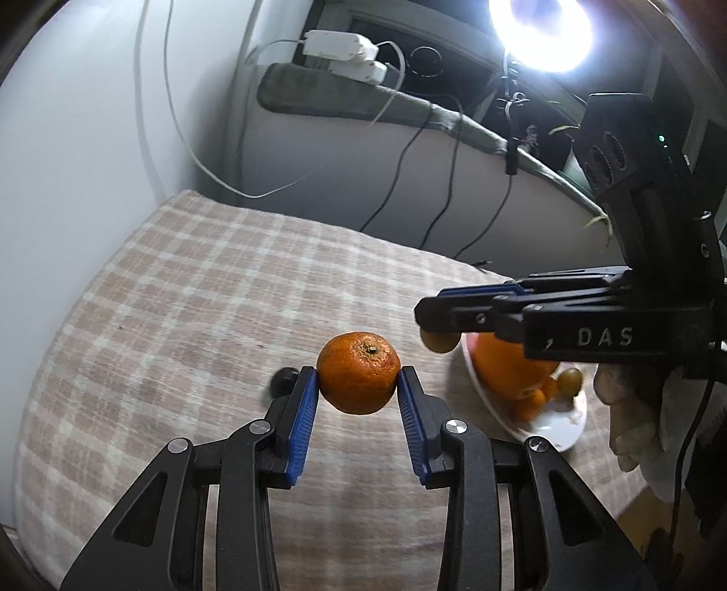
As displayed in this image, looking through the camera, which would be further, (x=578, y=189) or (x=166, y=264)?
(x=578, y=189)

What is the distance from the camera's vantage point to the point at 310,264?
0.938 feet

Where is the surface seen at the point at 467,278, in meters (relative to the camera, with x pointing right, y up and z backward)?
(0.151, 0.033, -0.365)

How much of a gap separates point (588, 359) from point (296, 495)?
0.525 feet

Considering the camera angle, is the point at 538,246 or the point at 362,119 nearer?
the point at 362,119

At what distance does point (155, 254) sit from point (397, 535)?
0.32 meters

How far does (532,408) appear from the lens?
7.59 inches

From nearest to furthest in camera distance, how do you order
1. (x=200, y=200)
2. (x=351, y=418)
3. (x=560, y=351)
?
1. (x=560, y=351)
2. (x=351, y=418)
3. (x=200, y=200)

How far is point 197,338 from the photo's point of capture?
0.612 feet

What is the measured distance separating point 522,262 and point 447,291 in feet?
1.62

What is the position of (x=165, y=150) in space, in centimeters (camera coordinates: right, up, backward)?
(-23.4, 18.5, -24.1)

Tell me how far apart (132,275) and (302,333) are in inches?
7.00

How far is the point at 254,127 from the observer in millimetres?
382

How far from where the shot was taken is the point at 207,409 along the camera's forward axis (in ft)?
0.50

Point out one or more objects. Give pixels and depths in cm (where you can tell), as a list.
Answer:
- mandarin [358,372]: 10.9 cm
- small dark round fruit [284,381]: 17.1 cm
- checked tablecloth [181,296]: 20.8 cm
- bright ring lamp [543,27]

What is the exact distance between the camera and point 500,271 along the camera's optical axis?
560 mm

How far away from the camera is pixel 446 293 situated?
0.535 feet

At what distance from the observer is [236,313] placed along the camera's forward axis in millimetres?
215
